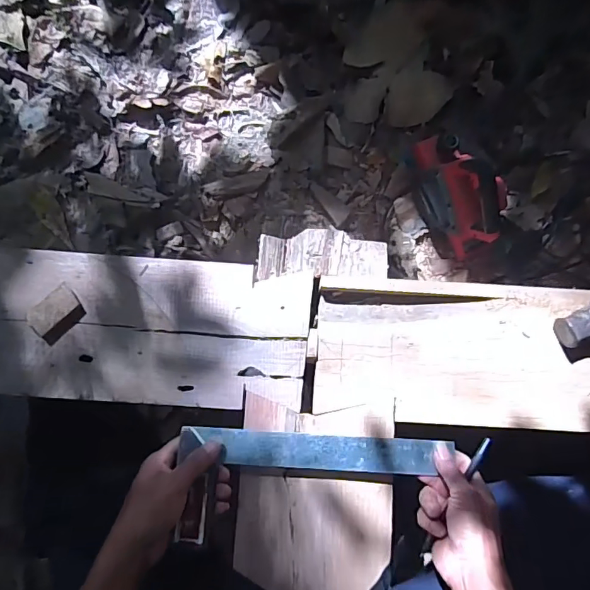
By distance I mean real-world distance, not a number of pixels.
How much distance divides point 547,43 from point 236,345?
99.3 cm

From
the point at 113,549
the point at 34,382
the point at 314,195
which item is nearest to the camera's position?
the point at 113,549

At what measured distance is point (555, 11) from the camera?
39.29 inches

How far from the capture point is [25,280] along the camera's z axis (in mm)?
536

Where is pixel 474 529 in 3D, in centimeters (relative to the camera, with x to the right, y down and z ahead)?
(17.0, 22.2, 42.9)

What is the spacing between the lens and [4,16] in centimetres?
97.0

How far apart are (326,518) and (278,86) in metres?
0.85

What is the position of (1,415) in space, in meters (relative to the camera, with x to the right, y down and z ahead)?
(-0.546, 0.224, 0.846)

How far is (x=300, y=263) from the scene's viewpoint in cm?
59.4

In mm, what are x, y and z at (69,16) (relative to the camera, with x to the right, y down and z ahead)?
(-490, -605, 988)

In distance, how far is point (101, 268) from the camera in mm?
547

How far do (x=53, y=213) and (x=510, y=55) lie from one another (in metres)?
1.03

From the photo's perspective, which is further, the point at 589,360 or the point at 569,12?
the point at 569,12

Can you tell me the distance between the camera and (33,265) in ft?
1.77

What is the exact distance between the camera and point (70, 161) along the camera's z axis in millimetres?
950

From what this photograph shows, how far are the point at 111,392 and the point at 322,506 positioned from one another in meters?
0.27

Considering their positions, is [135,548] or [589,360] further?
[589,360]

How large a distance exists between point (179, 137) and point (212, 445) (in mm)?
723

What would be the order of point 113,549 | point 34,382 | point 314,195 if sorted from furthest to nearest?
point 314,195 > point 34,382 > point 113,549

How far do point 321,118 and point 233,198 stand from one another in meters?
0.25

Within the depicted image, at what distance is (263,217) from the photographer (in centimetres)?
97.5

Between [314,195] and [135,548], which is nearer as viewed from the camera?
[135,548]

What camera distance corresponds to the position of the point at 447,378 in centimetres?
54.1
